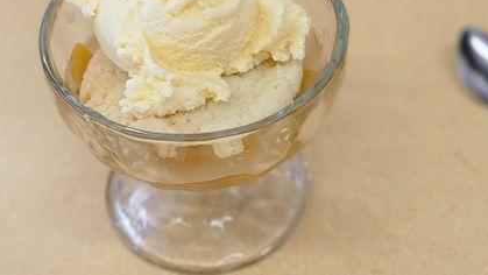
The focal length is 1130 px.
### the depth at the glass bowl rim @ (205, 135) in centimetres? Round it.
35 cm

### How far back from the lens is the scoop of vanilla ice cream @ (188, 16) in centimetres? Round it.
37 cm

